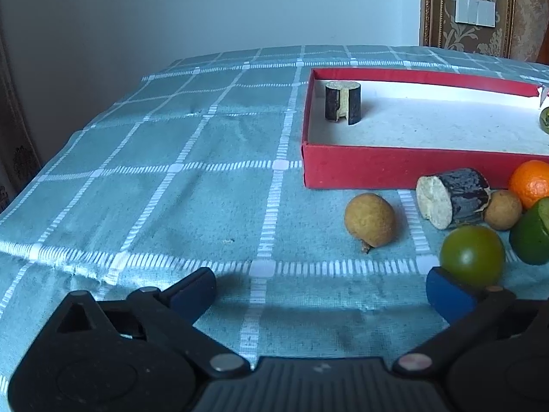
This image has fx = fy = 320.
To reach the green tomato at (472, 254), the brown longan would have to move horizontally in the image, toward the right.
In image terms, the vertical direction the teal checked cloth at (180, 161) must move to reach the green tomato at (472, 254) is down.
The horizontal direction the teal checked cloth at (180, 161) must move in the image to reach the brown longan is right.
